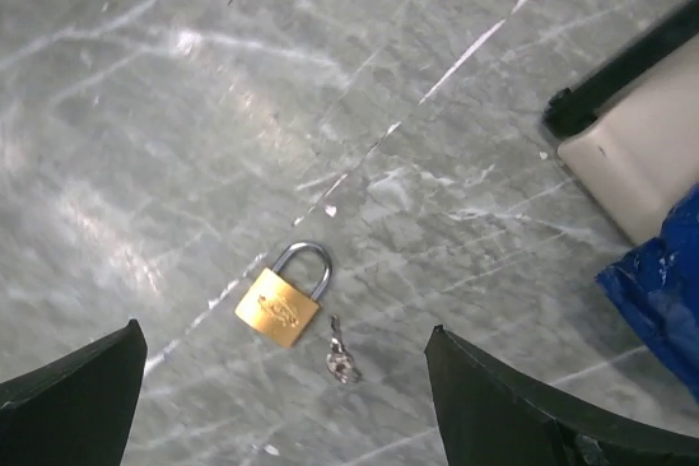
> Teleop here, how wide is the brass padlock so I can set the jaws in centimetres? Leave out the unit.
3.7
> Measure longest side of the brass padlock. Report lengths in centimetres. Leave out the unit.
5.8
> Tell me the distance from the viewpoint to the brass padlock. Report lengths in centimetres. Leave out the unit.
27.4
